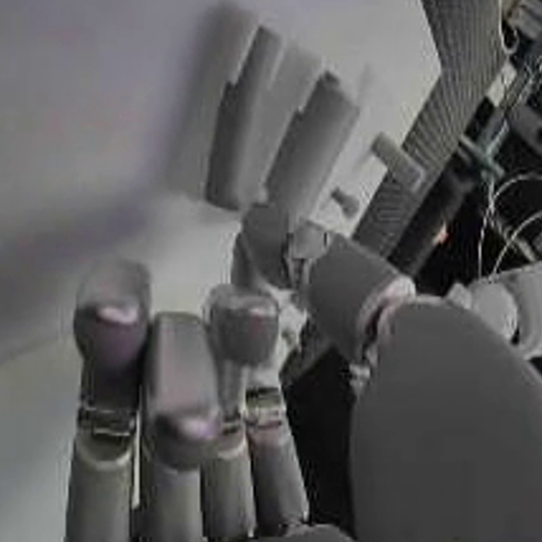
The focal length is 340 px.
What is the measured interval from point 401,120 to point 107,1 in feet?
0.89

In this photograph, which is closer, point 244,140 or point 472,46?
point 244,140

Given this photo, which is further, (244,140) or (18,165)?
(244,140)

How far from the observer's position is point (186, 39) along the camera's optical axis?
9.7 cm

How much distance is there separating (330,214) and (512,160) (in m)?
1.09

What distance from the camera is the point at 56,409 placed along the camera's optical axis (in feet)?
0.44

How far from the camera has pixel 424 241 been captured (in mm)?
1246

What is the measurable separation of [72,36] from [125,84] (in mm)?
21

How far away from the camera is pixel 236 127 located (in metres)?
0.12

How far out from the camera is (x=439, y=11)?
0.739 feet

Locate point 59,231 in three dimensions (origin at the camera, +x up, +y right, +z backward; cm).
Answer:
(1.2, -6.7, -9.8)

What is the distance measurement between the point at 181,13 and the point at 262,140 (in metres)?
0.05

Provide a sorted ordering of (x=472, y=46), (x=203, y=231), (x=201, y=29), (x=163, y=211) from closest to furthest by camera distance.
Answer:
(x=201, y=29)
(x=163, y=211)
(x=203, y=231)
(x=472, y=46)

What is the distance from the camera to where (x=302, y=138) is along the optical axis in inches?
5.40

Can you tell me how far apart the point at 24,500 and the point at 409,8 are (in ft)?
1.03

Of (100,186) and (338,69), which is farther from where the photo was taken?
(338,69)

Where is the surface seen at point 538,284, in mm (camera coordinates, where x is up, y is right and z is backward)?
(-4, 404, -420)

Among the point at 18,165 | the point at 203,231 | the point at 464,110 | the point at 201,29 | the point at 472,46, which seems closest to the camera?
the point at 18,165

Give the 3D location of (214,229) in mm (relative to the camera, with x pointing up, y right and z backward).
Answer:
(16, -27, -165)

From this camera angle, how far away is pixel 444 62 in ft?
0.99

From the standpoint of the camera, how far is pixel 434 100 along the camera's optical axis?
34.1 centimetres

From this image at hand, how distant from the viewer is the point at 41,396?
0.403ft
